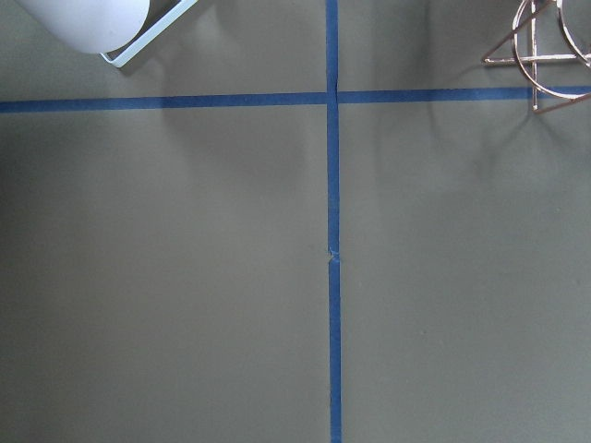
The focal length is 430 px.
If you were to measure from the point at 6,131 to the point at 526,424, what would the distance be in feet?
1.741

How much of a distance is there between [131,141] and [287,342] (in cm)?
22.5

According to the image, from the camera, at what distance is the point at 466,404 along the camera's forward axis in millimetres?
380

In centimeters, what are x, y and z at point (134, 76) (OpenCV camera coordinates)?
(-14.0, -12.8, 37.1)

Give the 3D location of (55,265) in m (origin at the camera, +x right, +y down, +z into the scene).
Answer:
(-0.217, 0.037, 0.388)

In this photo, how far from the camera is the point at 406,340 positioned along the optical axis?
378mm

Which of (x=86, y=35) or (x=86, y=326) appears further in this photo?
(x=86, y=326)

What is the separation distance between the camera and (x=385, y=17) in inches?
14.08

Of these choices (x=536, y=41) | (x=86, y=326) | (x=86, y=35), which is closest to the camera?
(x=86, y=35)

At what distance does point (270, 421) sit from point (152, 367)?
0.117 metres

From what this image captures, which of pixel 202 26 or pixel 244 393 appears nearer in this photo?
pixel 202 26

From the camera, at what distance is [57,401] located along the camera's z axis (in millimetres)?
398

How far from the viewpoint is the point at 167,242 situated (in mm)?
381

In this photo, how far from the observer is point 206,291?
383 mm

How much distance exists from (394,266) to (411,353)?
79 mm

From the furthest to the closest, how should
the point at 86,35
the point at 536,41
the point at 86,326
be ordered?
the point at 86,326 > the point at 536,41 > the point at 86,35

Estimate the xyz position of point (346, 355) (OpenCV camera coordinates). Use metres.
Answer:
(0.045, 0.117, 0.382)

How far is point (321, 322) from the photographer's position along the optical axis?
38.1cm

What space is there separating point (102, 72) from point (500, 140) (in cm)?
34.6

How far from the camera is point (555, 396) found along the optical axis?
0.376m

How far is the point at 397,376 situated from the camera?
38.1cm

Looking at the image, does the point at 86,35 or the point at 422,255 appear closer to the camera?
the point at 86,35

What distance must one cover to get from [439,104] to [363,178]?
88 millimetres
